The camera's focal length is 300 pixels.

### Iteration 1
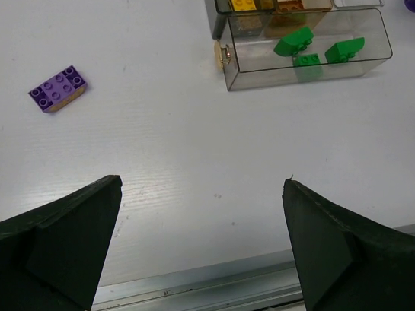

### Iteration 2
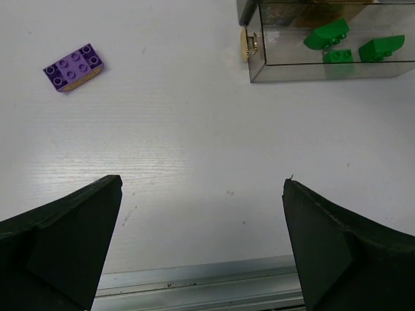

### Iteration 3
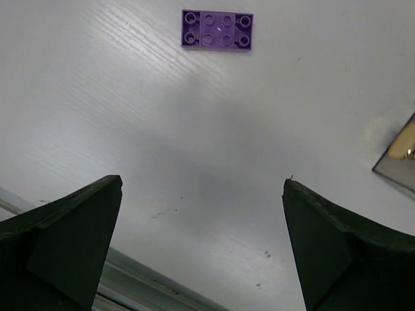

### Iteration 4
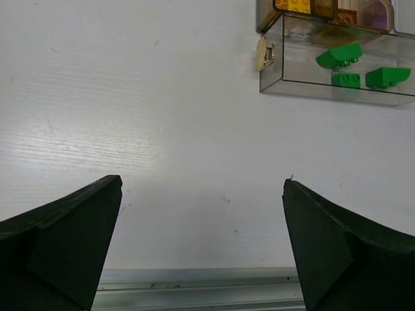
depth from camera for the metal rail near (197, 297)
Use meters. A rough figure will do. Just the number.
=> 0.36
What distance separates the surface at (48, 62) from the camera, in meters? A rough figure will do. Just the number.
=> 0.34
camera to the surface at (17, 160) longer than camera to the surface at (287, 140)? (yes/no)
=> No.
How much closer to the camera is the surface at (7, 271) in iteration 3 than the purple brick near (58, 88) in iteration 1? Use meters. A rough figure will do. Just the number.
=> 0.30
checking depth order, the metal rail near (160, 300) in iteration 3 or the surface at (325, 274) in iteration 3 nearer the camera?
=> surface at (325, 274) in iteration 3
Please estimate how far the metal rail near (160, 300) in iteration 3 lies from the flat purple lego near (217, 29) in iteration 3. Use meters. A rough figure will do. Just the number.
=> 0.30
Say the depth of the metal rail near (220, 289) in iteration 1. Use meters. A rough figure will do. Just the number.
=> 0.37
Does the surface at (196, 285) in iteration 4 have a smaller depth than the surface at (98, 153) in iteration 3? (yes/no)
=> No.
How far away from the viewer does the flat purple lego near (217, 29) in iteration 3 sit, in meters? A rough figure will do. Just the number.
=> 0.26
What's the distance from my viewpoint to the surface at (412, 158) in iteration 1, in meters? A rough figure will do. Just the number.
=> 0.44
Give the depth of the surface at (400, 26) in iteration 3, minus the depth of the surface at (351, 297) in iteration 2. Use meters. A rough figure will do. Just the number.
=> 0.21
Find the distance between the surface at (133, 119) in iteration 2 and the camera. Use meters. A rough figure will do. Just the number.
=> 0.37
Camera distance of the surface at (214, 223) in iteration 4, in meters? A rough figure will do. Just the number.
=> 0.37
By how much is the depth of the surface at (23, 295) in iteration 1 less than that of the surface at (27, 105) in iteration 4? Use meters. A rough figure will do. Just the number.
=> 0.25
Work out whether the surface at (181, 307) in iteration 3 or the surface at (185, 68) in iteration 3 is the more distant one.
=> surface at (181, 307) in iteration 3
